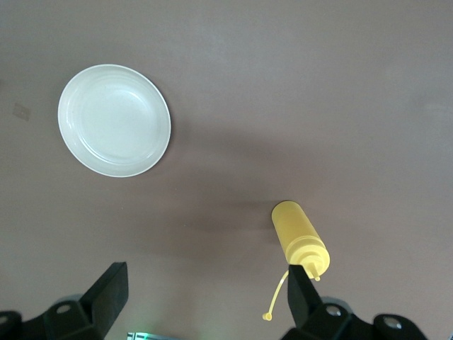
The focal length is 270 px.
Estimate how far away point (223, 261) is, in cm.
59.9
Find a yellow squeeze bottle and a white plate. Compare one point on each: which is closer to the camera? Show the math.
Yellow squeeze bottle: pixel (304, 248), depth ≈ 40.5 cm
White plate: pixel (114, 116), depth ≈ 49.7 cm
Comparison: 40.5 < 49.7
Closer: yellow squeeze bottle
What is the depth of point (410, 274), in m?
0.620
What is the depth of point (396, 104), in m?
0.507
